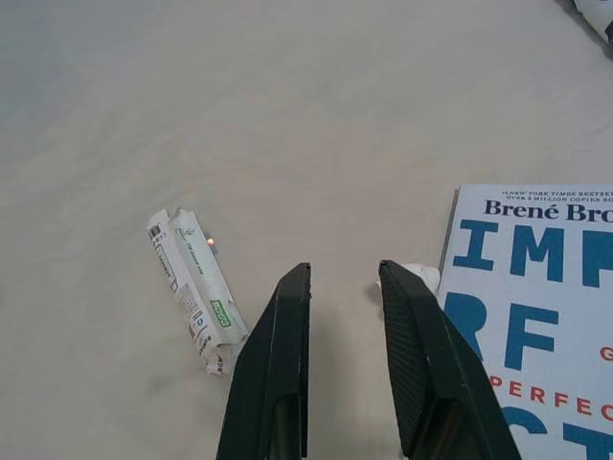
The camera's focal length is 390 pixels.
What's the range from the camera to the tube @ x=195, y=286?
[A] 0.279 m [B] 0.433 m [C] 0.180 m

A

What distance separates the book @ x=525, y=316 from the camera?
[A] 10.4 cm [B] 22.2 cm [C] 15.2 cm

B

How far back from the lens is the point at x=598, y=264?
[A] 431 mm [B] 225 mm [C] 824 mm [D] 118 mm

B

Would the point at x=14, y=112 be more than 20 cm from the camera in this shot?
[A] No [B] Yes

B

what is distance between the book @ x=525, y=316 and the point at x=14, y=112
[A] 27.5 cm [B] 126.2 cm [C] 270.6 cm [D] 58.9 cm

D

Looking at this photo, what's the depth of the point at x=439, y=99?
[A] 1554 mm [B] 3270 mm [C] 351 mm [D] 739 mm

C

